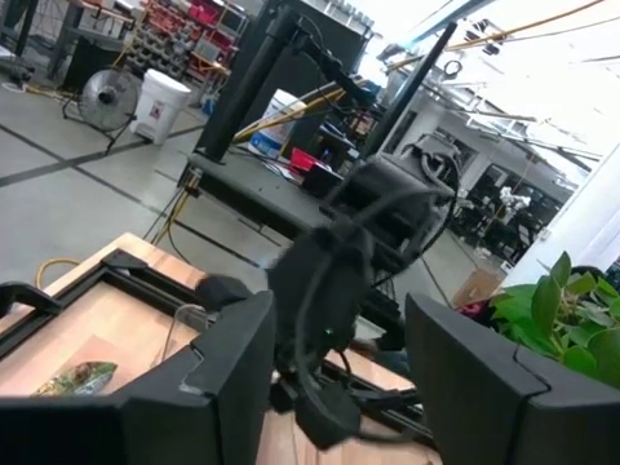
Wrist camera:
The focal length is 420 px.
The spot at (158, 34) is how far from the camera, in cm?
Approx. 455.3 cm

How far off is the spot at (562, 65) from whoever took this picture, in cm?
Approx. 447.7 cm

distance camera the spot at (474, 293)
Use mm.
Approx. 4196 mm

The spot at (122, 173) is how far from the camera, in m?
Approx. 3.125 m

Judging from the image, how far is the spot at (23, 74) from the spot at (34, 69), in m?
Approx. 0.113 m

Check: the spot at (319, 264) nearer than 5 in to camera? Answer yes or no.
No

